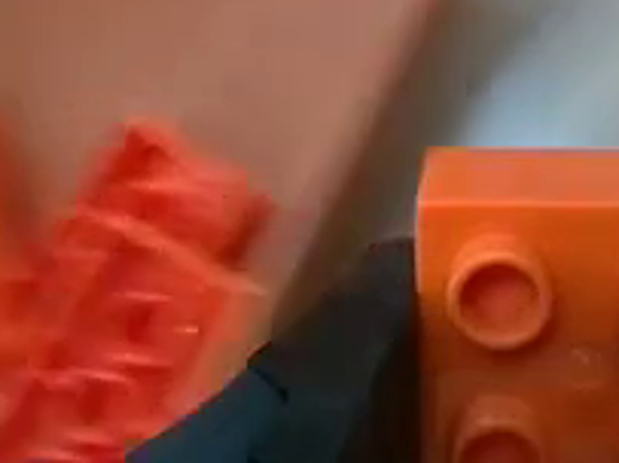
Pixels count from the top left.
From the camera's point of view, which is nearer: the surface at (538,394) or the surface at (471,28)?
surface at (538,394)

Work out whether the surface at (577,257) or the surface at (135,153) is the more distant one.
surface at (135,153)

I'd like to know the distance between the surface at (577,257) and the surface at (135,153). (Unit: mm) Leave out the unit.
133

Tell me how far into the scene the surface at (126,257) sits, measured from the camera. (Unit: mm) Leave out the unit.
196

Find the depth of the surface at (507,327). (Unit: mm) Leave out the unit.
87

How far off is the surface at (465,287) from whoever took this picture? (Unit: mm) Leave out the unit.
88

